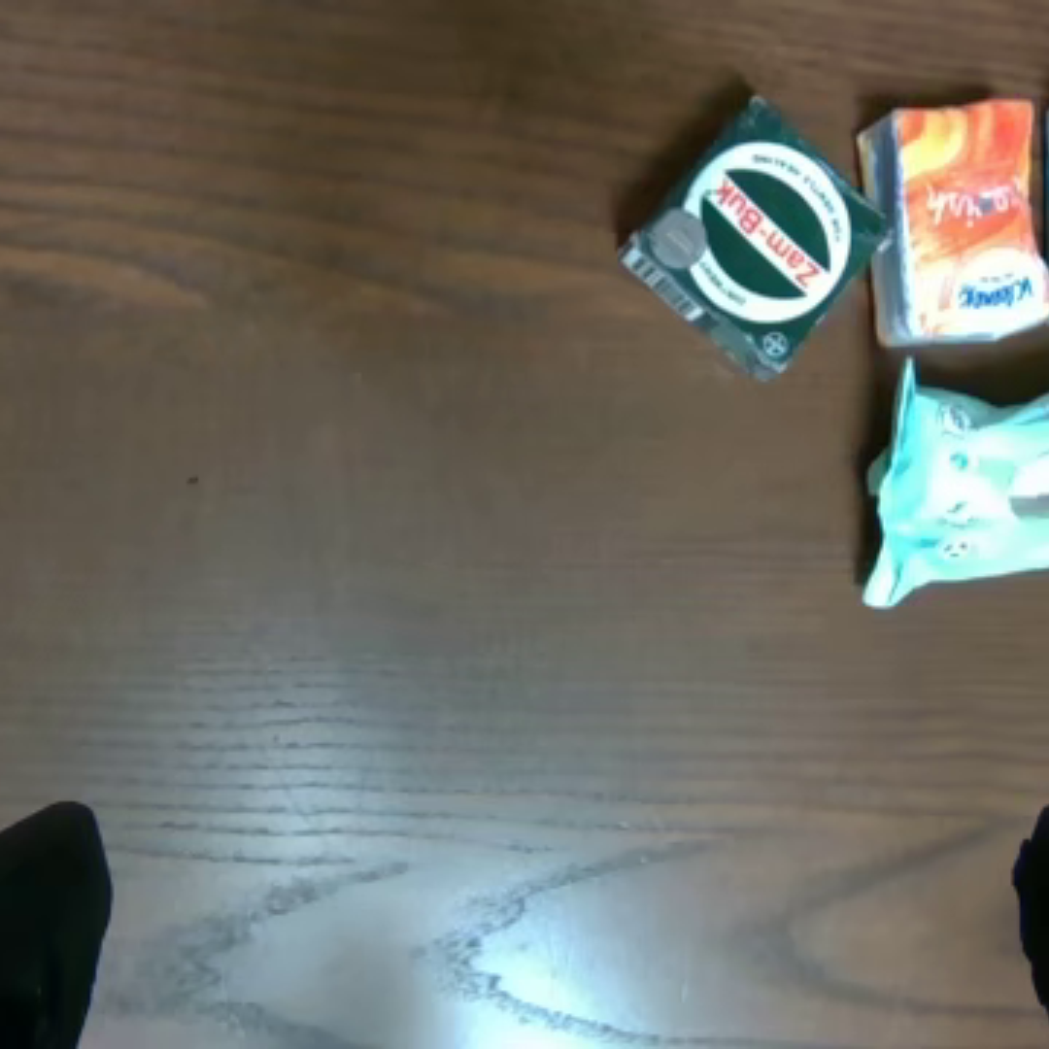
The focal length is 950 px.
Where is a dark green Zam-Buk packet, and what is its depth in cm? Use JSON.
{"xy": [764, 234], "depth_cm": 29.8}
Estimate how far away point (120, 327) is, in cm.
29.2
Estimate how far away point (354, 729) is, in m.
0.311
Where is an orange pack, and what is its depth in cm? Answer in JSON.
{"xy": [945, 158], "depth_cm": 29.9}
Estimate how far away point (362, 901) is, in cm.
31.5
